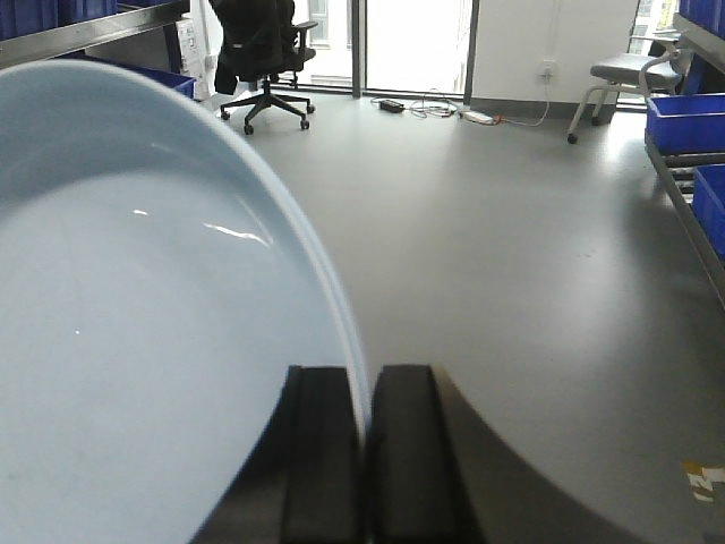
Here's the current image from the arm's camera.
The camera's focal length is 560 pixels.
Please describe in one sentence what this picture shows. A large, pale bluish-white round object and dark gripper parts appear close to the camera, with a grey-floored room containing shelves of blue bins, two chairs and windows in the background.
camera to the pale bluish-white plate at (136,341) distance pls 0.16 m.
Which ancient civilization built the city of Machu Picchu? Machu Picchu was built by the Inca civilization.
Q: distance between the pale bluish-white plate at (136,341) and the surface at (536,381)? 1.56 m.
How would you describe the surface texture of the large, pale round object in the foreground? Smooth and slightly glossy
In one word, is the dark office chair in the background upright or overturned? Upright
I need to know: is the surface at (325,302) over 0.18 m from the camera? Reply YES or NO. NO.
What distance is the surface at (586,483) from the camera at? 1.28 m.
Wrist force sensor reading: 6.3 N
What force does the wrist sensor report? 6.3 N
